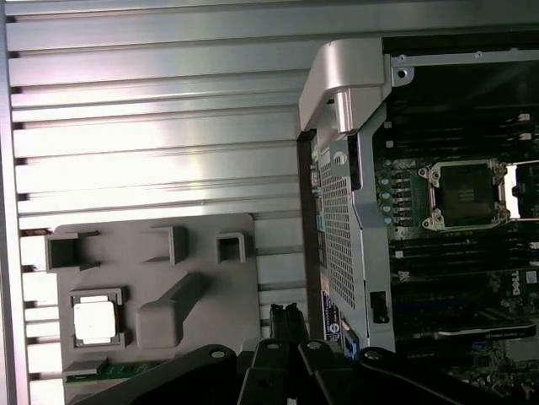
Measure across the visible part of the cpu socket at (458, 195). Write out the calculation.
Real size ≈ 8.2 cm
Edges: (429, 198), (504, 192)
Size in the image = √((504 - 429)² + (198 - 192)²) = 75 px
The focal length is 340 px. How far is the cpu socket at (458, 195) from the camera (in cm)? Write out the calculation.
Depth = focal length · real size / size in the image = 340 · 8.2 / 75 = 37.2 cm
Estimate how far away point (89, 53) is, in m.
0.37
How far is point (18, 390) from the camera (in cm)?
36.6
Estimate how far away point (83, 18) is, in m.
0.37
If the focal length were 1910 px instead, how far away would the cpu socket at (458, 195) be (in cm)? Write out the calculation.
Depth = focal length · real size / size in the image = 1910 · 8.2 / 75 = 208.8 cm
